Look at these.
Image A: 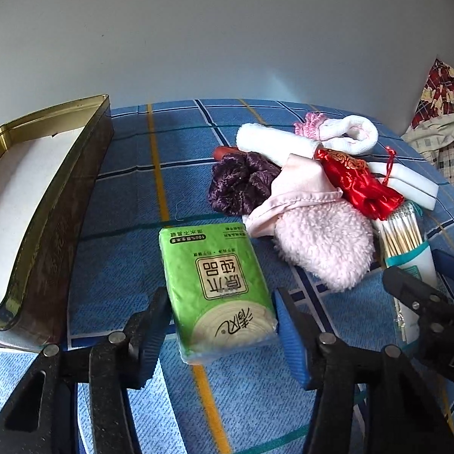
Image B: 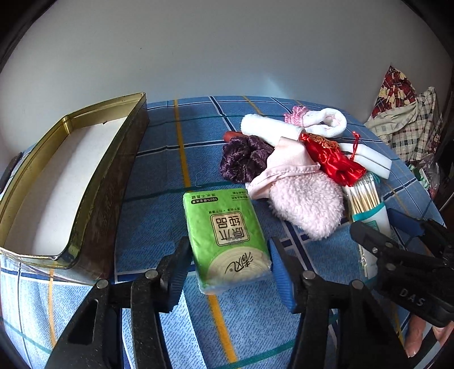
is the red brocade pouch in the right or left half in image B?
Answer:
Right.
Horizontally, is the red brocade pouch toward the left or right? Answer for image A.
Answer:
Right.
